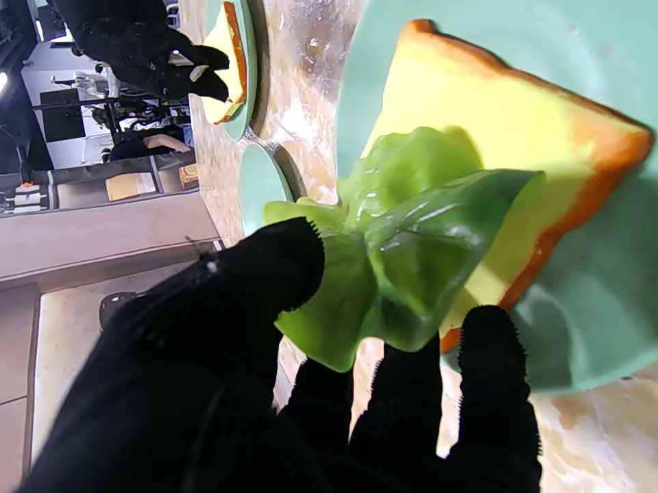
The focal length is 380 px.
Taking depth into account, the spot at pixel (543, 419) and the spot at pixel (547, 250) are 7.8 centimeters apart.
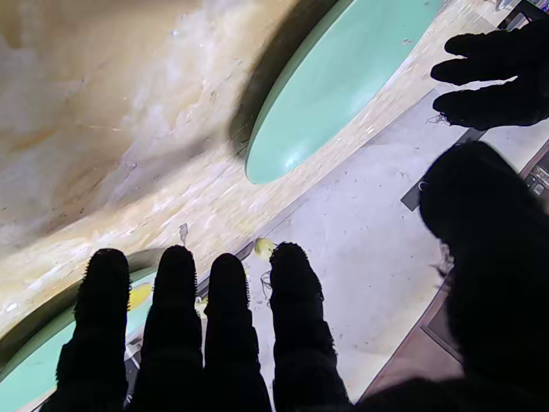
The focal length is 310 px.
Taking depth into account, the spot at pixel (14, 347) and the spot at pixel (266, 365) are 39.9 centimeters apart.
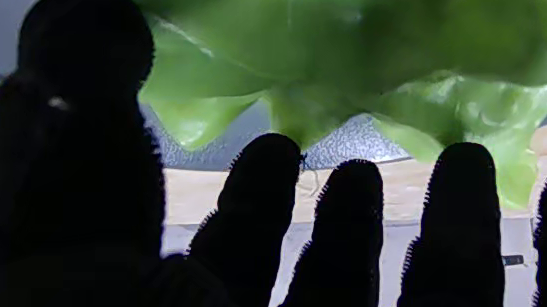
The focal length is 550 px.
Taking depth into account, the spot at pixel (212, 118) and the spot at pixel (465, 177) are 6.0 centimeters apart.
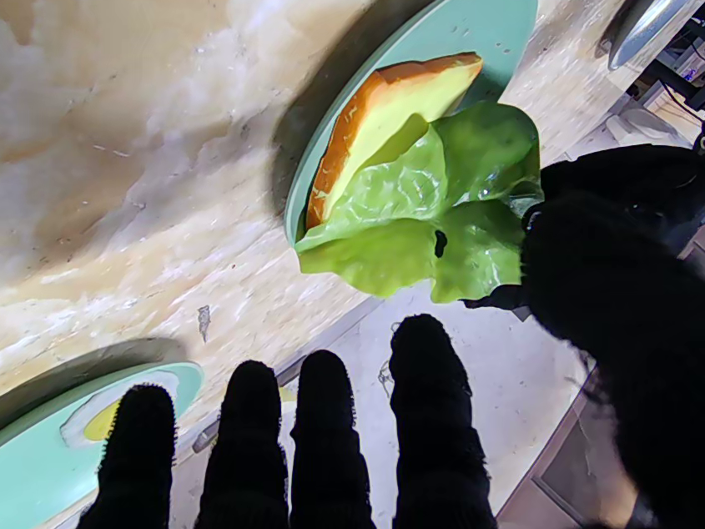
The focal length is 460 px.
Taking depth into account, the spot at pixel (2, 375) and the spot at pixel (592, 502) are 64.9 centimeters apart.
